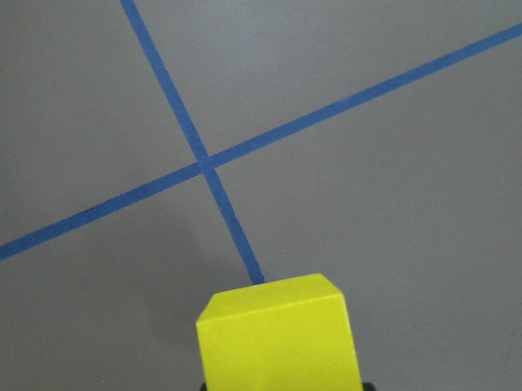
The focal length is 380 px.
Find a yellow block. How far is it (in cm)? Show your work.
Position in the image: (278, 336)
Endpoints: (201, 356), (350, 330)
Size in pixels = sqrt((350 - 201)**2 + (356 - 330)**2) = 151 px
Real size ~ 5.7 cm
Depth = focal length * real size / size in pixels = 380 * 5.7 / 151 = 14.3 cm
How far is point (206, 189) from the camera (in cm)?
29.5
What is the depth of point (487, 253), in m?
0.309
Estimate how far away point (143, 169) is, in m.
0.292
